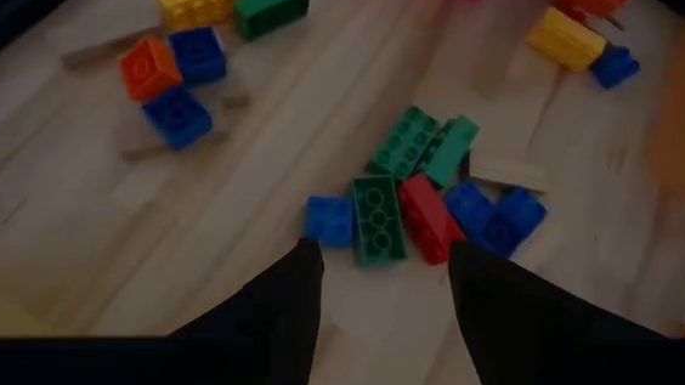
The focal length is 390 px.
[request] If the blue studded plastic brick at pixel (x=177, y=115) is the target, is a leftward correction in the camera view the wrong move?
[reply] no
[request] If this photo were printed on clear film and viewed from the back, would the yellow studded brick at pixel (x=561, y=39) be on the left or right of the blue studded plastic brick at pixel (x=177, y=115)?
[reply] left
[request] Reading the picture upward from its lower edge, which comes last, the blue studded plastic brick at pixel (x=177, y=115) or the yellow studded brick at pixel (x=561, y=39)?
[reply] the yellow studded brick
[request] Scanning the gripper left-to-right across the camera view, does it line up with the tan wooden block at pixel (x=508, y=173) before or after crossing where it is now?
[reply] after
